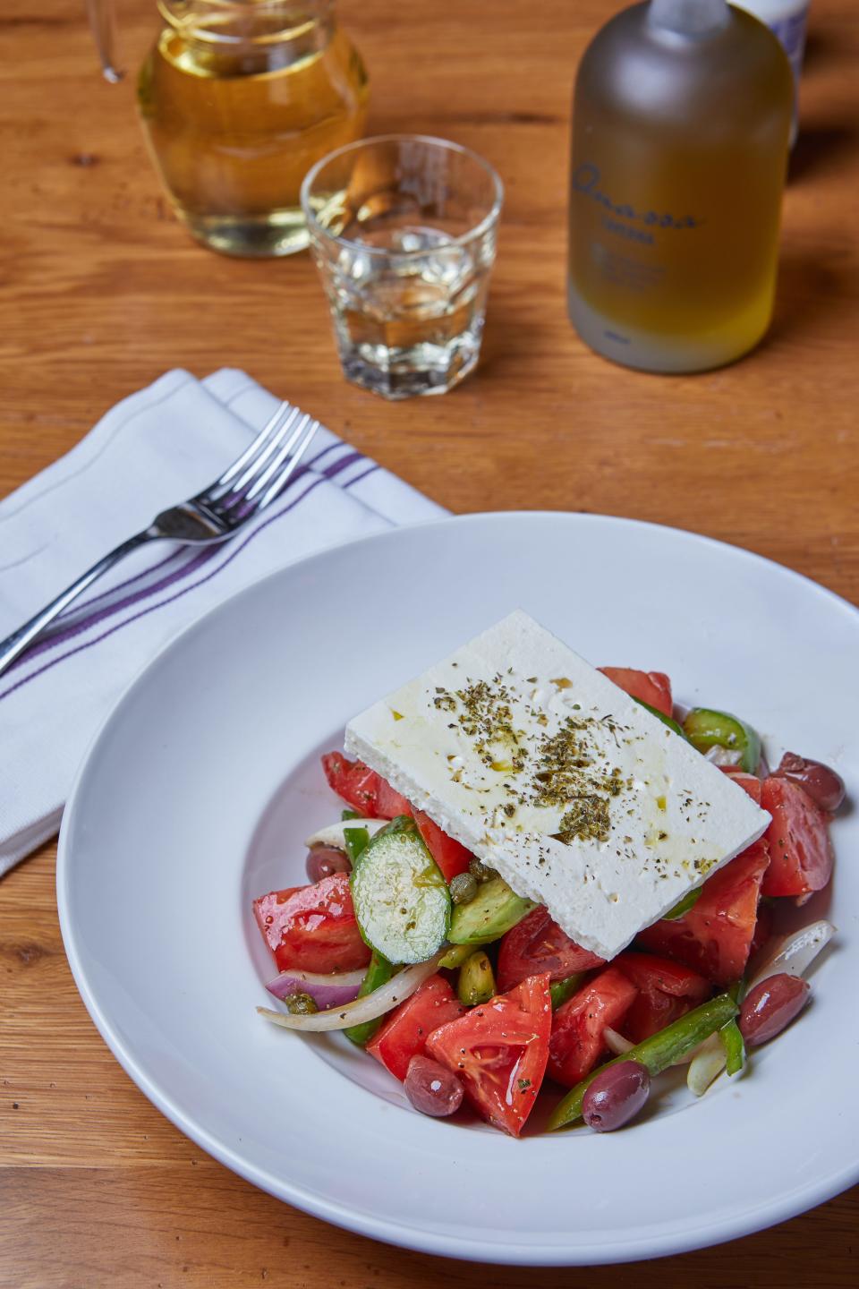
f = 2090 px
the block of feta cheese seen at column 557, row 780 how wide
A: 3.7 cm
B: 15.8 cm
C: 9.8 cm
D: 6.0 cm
D: 6.0 cm
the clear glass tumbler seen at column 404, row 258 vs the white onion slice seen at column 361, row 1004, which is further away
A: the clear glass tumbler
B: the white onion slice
A: the clear glass tumbler
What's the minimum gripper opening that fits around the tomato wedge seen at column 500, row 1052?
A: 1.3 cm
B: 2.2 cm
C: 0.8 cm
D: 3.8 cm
D: 3.8 cm
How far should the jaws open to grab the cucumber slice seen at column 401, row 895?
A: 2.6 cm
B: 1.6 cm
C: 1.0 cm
A: 2.6 cm
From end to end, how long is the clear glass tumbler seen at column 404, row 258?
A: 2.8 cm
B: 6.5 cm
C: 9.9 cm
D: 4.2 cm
C: 9.9 cm
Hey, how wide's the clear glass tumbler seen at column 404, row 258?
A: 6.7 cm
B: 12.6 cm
A: 6.7 cm
